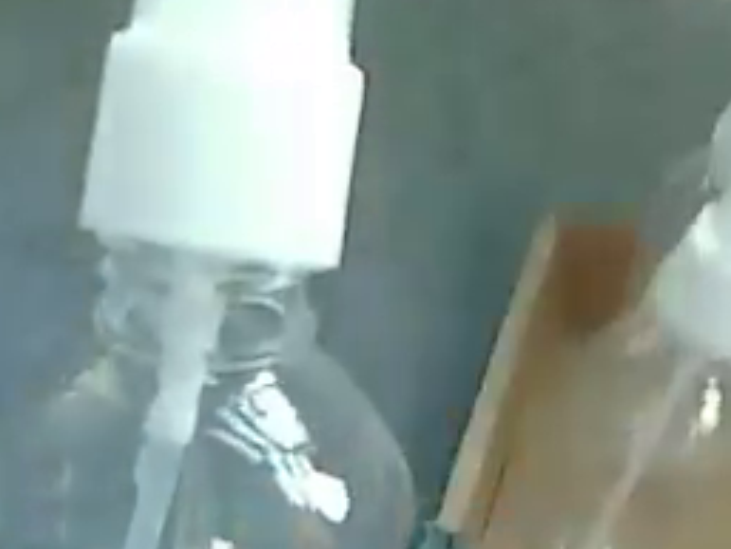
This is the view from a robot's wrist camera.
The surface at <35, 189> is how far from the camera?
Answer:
40.7 cm
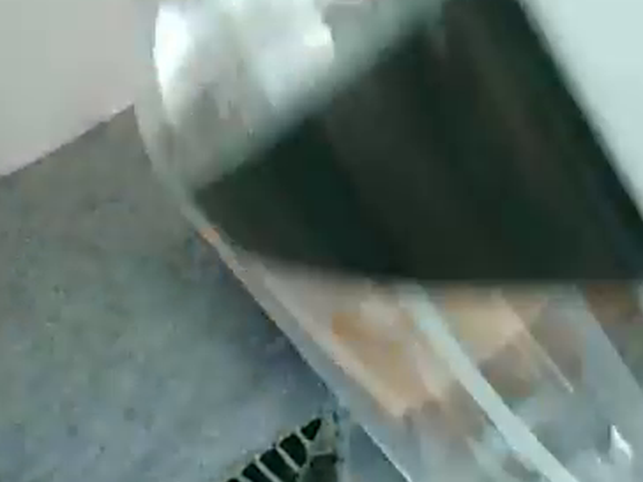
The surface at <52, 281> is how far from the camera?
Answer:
39.7 cm
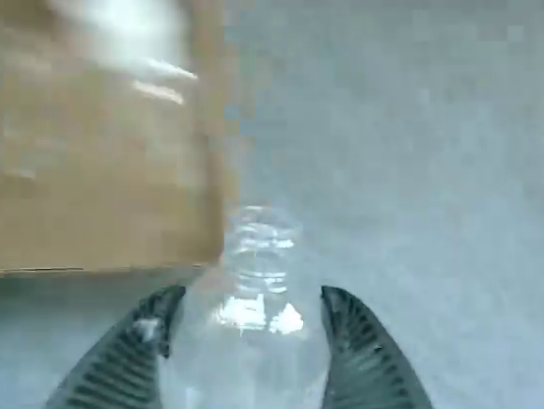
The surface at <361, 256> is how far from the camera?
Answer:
25.5 cm
